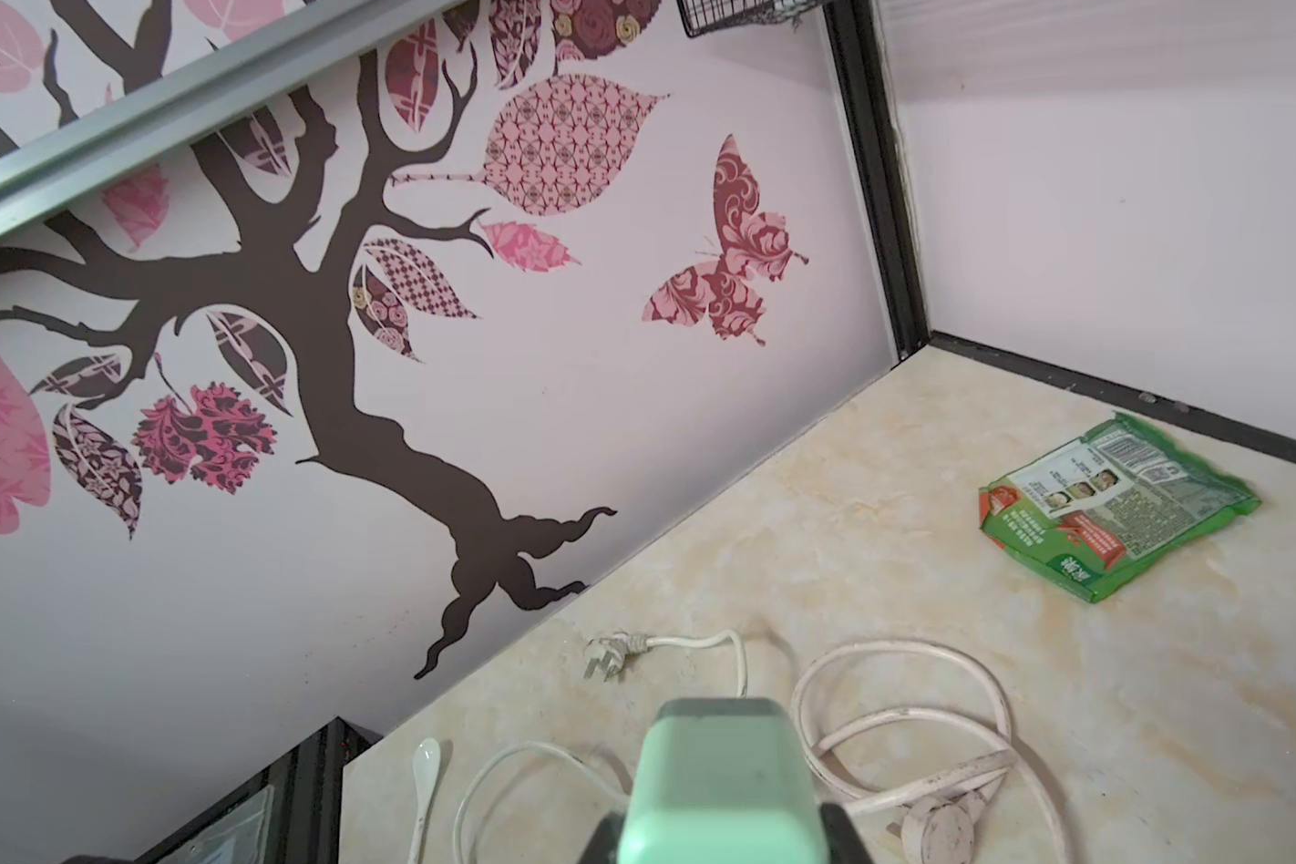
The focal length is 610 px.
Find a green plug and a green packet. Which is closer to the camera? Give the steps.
Green plug: pixel (725, 861), depth ≈ 7.2 cm
Green packet: pixel (1114, 497), depth ≈ 43.2 cm
Comparison: 7.2 < 43.2
Answer: green plug
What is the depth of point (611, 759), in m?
0.449
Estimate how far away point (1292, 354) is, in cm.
41.9
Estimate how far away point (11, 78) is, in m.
0.366
